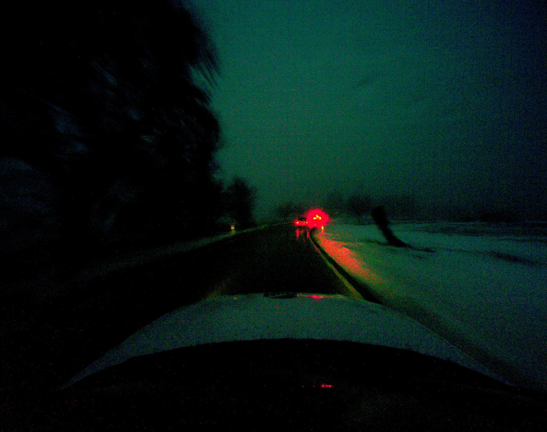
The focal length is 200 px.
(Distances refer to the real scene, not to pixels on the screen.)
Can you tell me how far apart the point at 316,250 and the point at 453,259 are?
185 inches

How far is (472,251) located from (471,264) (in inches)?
110

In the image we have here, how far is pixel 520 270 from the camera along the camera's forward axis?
214 inches

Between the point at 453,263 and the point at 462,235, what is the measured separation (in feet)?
33.4

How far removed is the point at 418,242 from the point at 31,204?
1789cm

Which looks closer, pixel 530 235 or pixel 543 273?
pixel 543 273

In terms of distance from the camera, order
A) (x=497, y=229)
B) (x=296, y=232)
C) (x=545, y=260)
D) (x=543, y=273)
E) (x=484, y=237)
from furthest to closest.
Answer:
(x=296, y=232)
(x=497, y=229)
(x=484, y=237)
(x=545, y=260)
(x=543, y=273)

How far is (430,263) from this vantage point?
6315 mm

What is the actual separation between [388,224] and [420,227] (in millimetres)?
15195

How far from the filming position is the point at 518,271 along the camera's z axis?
5.39 m

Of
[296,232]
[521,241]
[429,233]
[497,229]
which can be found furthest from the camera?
[296,232]

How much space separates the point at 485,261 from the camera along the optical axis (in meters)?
6.52

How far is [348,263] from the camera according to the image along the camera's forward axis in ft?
21.1

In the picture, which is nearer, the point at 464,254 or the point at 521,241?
the point at 464,254

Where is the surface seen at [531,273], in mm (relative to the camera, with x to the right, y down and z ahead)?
(6492, 1470, 5224)

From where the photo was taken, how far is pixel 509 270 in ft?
18.0

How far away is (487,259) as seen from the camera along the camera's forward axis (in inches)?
259

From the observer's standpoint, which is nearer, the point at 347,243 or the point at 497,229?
the point at 347,243

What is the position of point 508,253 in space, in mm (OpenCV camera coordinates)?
(8625, 1434, 7637)

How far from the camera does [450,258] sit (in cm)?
691

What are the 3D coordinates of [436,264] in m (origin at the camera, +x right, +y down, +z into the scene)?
(4.86, 1.49, 6.23)

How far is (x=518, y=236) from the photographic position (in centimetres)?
1234

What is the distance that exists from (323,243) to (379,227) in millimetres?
2858
